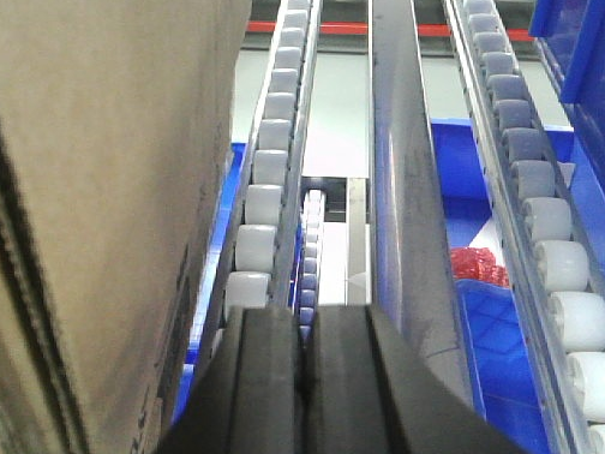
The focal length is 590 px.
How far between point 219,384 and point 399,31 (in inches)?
17.85

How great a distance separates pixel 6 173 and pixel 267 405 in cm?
4.5

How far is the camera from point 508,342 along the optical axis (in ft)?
2.425

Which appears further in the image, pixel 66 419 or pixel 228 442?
pixel 66 419

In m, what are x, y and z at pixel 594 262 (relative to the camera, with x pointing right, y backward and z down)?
(0.156, -0.321, 0.019)

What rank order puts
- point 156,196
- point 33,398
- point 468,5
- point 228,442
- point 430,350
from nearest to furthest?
point 228,442 < point 33,398 < point 156,196 < point 430,350 < point 468,5

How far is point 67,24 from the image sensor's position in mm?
87

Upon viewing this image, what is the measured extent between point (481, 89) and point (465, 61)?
4.0cm

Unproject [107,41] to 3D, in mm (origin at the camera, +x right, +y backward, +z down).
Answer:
(-35, -105, -33)

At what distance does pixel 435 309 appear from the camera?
29.2 cm

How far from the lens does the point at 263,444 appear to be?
0.074 metres

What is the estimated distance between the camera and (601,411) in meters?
0.270

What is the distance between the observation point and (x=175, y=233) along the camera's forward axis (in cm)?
18.7

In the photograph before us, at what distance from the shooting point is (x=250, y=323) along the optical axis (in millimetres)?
102

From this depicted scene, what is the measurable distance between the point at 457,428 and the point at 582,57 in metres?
0.432

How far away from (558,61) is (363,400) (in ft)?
1.705

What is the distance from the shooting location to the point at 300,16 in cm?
54.6

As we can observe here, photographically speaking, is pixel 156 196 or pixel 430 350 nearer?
pixel 156 196

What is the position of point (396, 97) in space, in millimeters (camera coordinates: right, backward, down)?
(69, -427, -94)

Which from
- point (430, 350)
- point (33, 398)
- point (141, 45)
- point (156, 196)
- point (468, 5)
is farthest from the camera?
point (468, 5)

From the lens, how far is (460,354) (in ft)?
0.911

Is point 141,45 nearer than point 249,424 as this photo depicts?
No

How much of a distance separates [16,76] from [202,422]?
0.050 m
